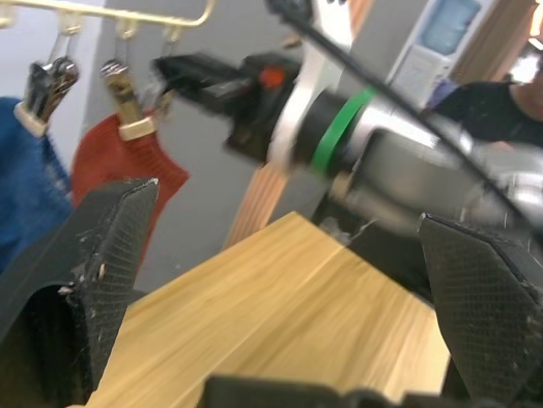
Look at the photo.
Tell me the distance from the viewpoint to pixel column 116, row 399. A rough figure will do.
0.34 metres.
Is pixel column 459, row 282 less than 0.2 metres from the camera? Return a boolean.
True
Depth estimate for pixel column 475, row 209, please. A rough figure will do.
0.20 metres.
